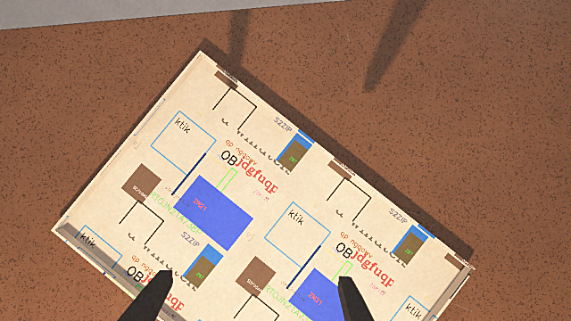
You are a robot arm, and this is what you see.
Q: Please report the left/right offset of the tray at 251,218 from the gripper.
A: 13 millimetres to the left
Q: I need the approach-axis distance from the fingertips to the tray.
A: 106 millimetres
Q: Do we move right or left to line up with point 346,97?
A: Right
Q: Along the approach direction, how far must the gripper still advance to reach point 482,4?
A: 166 millimetres
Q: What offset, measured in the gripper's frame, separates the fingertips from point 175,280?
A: 73 millimetres to the left / 64 millimetres down / 90 millimetres forward
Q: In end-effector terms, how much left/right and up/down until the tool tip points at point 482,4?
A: 180 millimetres to the right / 148 millimetres up
